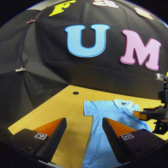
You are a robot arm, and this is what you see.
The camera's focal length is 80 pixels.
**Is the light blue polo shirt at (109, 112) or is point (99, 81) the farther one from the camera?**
point (99, 81)

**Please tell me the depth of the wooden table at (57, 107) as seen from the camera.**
42.3 cm

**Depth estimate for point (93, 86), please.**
67.6 cm

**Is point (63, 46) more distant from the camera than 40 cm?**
yes

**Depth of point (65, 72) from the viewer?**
65.4 cm

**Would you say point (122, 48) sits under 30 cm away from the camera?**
no

